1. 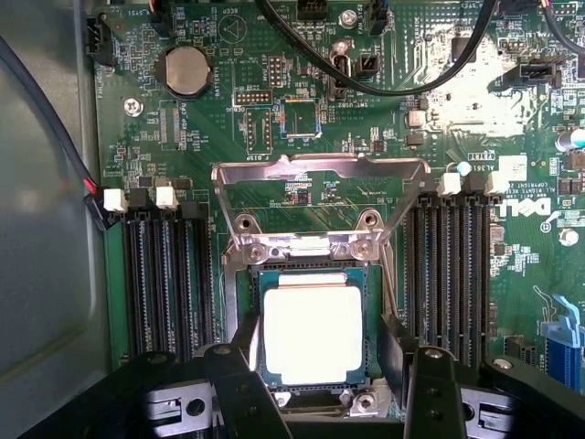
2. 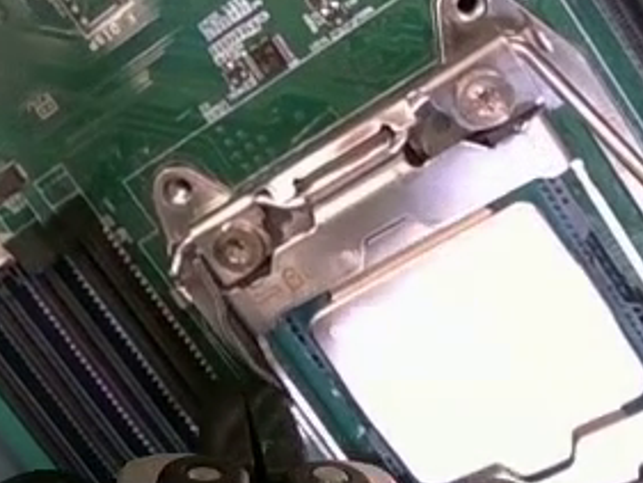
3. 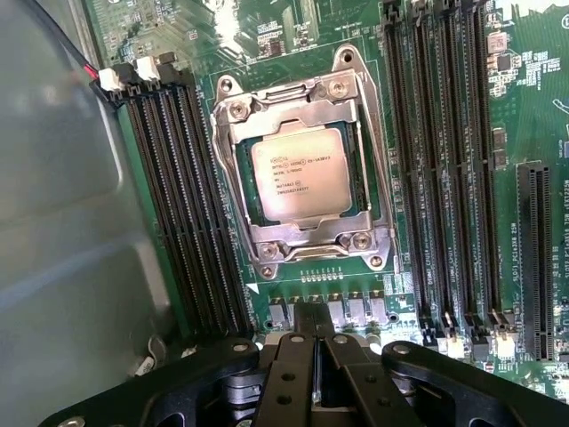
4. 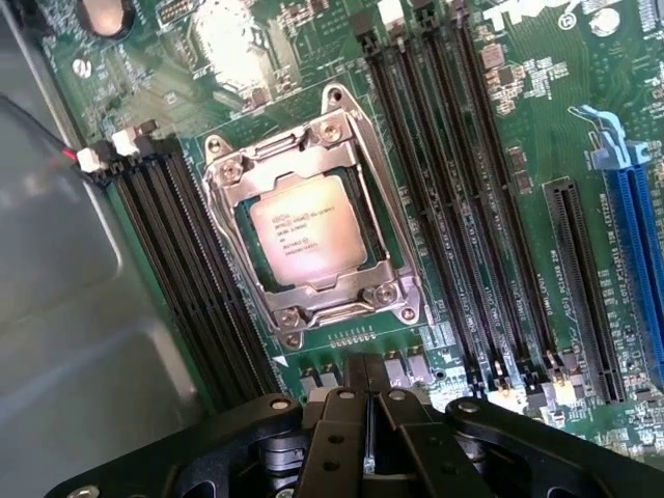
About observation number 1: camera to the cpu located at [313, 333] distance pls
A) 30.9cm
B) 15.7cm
B)
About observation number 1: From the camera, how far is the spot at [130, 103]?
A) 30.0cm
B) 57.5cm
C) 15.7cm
C)
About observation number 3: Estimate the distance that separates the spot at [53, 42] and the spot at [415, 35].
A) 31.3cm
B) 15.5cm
B)
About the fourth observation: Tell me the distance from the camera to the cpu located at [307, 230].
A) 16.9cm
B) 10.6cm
A)
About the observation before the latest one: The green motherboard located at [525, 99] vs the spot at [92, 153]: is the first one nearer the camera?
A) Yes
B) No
A)
